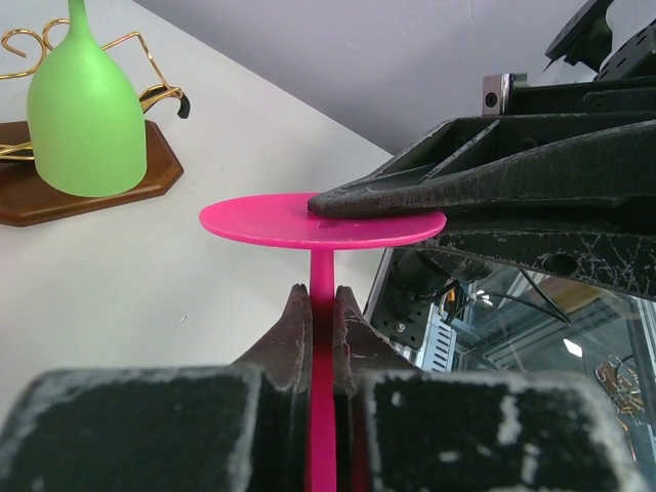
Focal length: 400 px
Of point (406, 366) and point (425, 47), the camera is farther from point (425, 47).
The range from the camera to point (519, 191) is 12 centimeters.
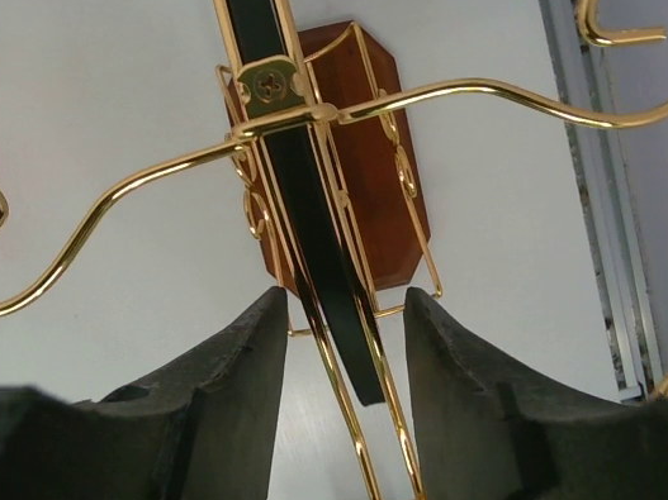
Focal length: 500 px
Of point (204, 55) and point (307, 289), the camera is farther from point (204, 55).
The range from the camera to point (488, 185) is 41 centimeters.
